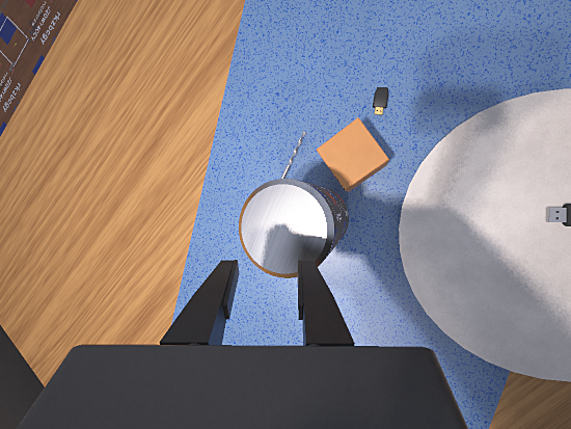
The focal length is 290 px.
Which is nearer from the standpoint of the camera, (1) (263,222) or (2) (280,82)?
(1) (263,222)

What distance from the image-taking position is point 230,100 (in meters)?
0.326

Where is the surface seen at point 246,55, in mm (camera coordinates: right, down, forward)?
(-43, -175, 319)

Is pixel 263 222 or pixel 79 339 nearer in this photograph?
pixel 263 222

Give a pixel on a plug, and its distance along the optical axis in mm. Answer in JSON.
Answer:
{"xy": [380, 100], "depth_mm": 275}

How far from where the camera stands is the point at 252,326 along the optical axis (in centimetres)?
33.1

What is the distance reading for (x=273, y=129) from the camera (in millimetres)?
314

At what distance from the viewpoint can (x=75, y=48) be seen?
1.276 feet

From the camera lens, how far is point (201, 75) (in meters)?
0.337

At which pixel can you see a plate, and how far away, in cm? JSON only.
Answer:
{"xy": [533, 264], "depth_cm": 24.7}

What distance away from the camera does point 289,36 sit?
0.304 meters

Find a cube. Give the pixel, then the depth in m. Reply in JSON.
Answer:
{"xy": [353, 155], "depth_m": 0.247}

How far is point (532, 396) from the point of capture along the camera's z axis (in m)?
0.256

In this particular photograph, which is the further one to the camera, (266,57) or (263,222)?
(266,57)

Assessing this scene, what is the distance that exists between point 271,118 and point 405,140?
14.0cm

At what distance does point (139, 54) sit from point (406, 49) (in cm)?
31.0

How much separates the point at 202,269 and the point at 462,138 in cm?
29.9

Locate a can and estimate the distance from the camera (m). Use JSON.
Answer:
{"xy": [291, 225], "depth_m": 0.185}

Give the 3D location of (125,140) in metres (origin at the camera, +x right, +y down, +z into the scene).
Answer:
(-0.204, -0.093, 0.372)

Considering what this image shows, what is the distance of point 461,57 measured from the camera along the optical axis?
0.849 ft

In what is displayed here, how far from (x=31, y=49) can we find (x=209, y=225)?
66.49 inches
